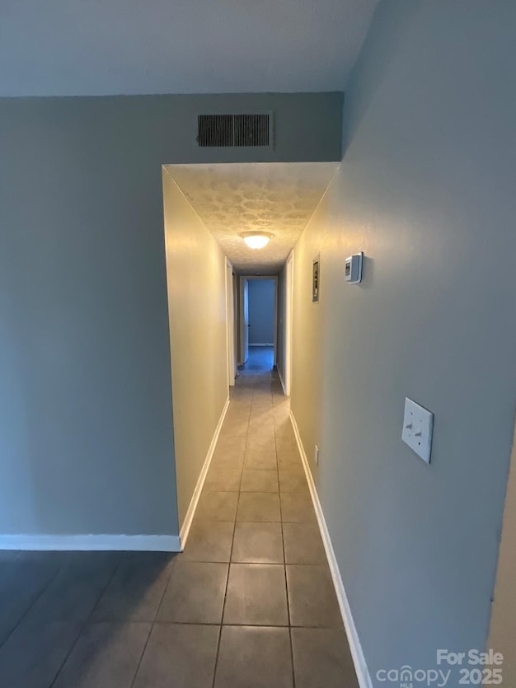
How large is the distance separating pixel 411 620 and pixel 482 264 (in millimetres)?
874

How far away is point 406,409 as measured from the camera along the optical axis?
788 mm

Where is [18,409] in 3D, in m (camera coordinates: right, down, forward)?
(-1.32, 0.36, 1.66)

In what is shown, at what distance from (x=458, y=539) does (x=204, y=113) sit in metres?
1.86

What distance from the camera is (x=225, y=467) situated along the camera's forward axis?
8.48 feet

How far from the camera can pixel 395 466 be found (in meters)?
0.86

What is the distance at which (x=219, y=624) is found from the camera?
4.33 ft

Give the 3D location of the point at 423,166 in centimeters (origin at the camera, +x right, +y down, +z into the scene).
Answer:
(39, -41, 71)

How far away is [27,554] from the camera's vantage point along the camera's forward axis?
5.66ft

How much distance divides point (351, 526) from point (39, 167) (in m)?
2.24

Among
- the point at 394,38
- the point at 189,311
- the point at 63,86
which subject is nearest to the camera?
the point at 394,38

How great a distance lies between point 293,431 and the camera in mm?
3275

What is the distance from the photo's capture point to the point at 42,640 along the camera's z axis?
127 cm

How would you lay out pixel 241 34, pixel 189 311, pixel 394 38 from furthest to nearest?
pixel 189 311, pixel 241 34, pixel 394 38

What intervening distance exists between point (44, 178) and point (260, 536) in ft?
7.53

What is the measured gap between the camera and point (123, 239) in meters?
1.54

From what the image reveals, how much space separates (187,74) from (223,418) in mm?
3129

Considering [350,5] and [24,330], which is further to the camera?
[24,330]

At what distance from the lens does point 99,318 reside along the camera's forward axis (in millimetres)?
1592

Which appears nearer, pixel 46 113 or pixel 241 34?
pixel 241 34

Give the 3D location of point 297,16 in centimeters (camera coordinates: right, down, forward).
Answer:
(14, -113, 105)

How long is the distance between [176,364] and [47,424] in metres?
0.78

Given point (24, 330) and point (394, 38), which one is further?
point (24, 330)
